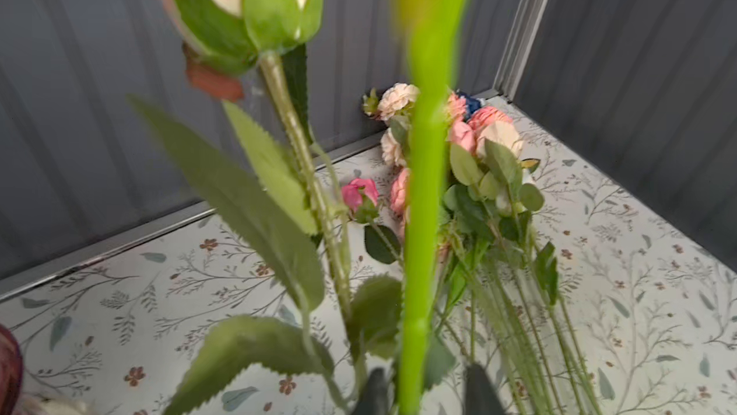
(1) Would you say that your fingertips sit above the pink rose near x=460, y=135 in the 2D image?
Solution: no
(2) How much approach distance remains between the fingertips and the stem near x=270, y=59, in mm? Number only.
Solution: 51
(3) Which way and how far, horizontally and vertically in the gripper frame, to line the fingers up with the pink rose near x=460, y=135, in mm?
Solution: 55 right / 119 down
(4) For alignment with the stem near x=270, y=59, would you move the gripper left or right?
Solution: left
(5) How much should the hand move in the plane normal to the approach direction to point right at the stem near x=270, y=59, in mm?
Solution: 43 left / 62 up
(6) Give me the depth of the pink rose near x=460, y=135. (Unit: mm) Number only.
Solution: 533
